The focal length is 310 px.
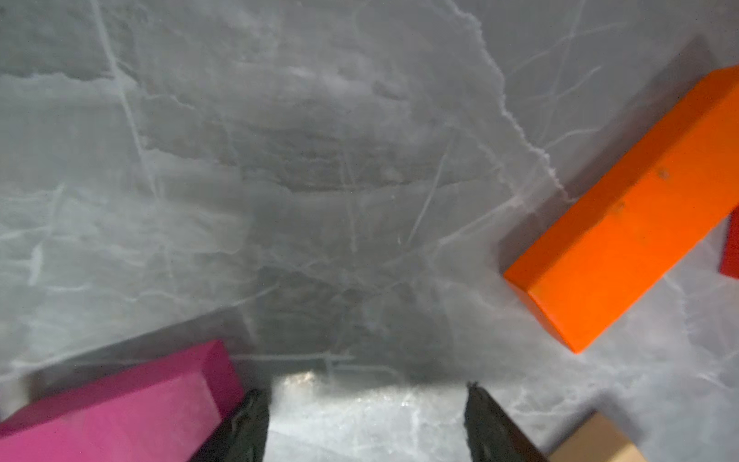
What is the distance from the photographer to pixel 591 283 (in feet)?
0.309

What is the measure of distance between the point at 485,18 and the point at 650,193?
6.7 cm

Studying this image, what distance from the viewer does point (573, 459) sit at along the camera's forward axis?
0.115 meters

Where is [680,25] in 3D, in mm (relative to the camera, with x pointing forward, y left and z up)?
(101, -97, 60)

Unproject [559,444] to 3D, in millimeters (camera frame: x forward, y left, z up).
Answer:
(121, -72, -76)

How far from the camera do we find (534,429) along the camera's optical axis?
0.387 ft

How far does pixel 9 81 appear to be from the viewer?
0.075m

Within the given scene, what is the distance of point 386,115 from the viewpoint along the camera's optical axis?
9.1 centimetres

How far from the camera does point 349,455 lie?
0.108m

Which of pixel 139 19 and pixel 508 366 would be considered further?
pixel 508 366

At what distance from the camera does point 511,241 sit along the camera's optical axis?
104 mm

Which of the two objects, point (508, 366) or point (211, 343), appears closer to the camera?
point (211, 343)

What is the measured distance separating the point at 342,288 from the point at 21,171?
9.3cm

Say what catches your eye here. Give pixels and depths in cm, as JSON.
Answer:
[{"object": "orange block", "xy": [646, 201], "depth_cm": 9.3}]

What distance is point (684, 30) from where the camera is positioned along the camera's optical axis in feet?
0.333

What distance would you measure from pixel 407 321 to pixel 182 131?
86mm

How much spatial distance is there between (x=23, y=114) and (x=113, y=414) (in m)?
0.077
